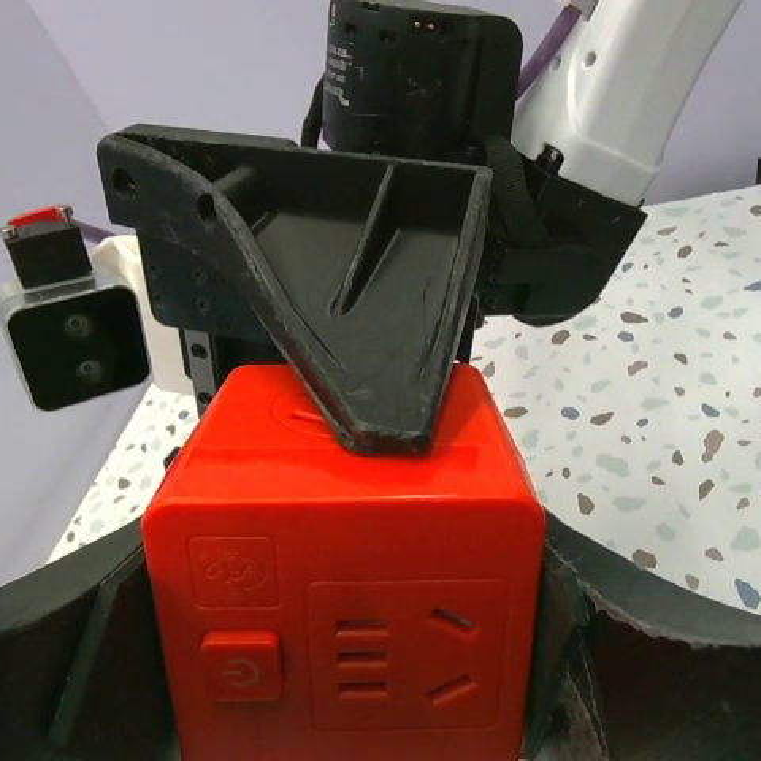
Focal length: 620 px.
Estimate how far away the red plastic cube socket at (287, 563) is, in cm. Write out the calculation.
Real size ≈ 5.8 cm
Edge pixels: (148, 563), (539, 563)
Size in pixels = 539 - 148 = 391 px
Distance = focal length · real size / size in pixels = 620 · 5.8 / 391 = 9.2 cm
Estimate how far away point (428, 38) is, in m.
0.20
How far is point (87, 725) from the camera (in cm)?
7.5
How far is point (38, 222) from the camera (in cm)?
20.4
